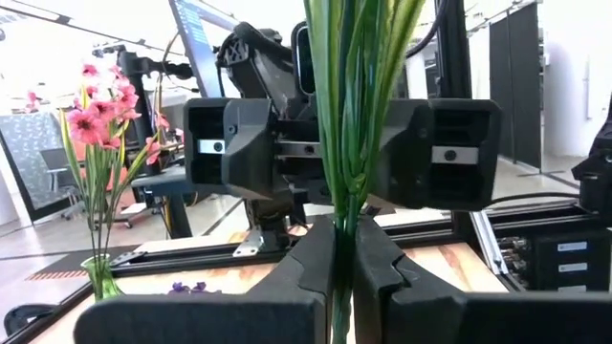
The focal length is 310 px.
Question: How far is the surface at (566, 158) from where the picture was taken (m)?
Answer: Estimated at 3.615 m.

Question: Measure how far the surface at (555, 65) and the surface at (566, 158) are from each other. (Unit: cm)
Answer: I get 108.4 cm.

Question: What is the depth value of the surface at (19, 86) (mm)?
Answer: Roughly 4082 mm.

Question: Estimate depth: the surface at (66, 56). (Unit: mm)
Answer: Maybe 4135 mm.

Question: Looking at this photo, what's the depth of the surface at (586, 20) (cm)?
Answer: Roughly 325.7 cm from the viewpoint.

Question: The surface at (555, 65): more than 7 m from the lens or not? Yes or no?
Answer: no

